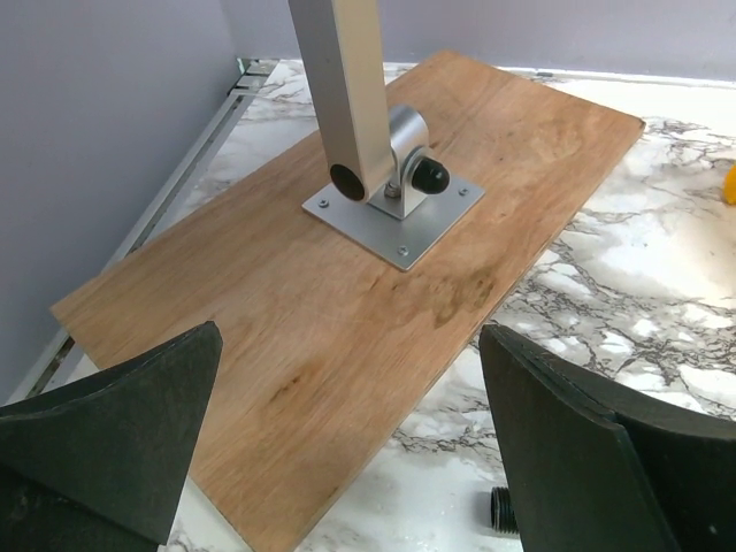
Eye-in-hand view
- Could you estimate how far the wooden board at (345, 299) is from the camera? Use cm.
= 28.8
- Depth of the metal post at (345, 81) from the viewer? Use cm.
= 21.3
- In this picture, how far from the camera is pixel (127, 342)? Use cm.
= 27.4
